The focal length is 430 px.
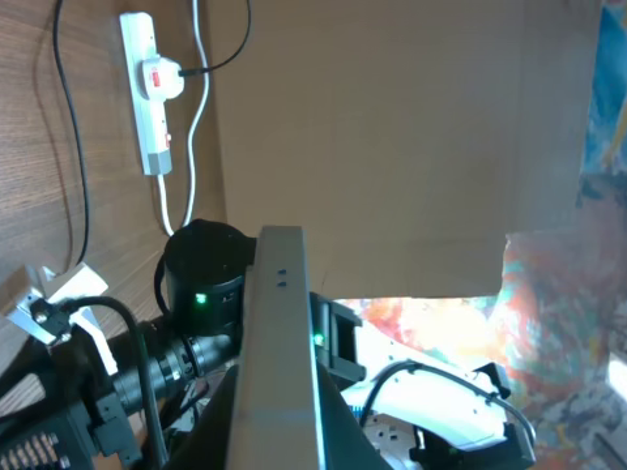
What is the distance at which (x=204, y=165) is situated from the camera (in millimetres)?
824

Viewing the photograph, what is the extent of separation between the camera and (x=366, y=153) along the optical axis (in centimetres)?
94.7

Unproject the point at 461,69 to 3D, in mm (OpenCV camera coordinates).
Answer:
(302, -340, 896)

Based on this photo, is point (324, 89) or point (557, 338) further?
point (557, 338)

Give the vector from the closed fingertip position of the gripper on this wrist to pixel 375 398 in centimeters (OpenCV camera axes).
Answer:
(5.6, 9.2, 23.4)

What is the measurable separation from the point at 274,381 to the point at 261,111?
90.6 cm

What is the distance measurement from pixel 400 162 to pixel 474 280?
0.331 meters

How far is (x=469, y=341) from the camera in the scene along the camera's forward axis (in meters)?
2.687

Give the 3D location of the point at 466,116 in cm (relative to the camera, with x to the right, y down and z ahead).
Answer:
(32.1, -25.0, 92.2)

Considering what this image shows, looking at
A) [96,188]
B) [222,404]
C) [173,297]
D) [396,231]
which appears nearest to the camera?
[222,404]

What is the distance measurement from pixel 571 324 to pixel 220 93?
2604mm

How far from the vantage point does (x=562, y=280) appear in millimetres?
2578

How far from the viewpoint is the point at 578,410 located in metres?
2.824

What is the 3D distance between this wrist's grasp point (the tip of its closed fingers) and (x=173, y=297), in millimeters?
188

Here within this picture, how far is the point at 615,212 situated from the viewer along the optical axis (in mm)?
2471

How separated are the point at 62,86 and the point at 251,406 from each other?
1.392ft

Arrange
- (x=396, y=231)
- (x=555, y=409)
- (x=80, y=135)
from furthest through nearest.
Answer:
1. (x=555, y=409)
2. (x=396, y=231)
3. (x=80, y=135)

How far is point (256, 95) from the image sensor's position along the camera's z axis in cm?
91.0

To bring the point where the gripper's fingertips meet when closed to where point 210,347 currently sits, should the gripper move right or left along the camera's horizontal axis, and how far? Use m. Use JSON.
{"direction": "left", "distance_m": 0.063}

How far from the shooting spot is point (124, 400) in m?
0.256

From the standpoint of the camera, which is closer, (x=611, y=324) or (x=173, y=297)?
(x=173, y=297)

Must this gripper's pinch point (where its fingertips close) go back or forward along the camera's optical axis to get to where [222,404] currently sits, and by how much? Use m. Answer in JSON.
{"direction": "back", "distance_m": 0.020}

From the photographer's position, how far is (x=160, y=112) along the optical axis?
55.6 cm

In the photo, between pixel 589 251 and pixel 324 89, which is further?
pixel 589 251

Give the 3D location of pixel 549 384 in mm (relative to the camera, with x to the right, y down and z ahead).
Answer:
(1474, 942, 2775)

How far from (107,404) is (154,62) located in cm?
41.1

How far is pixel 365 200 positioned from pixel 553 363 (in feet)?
7.827
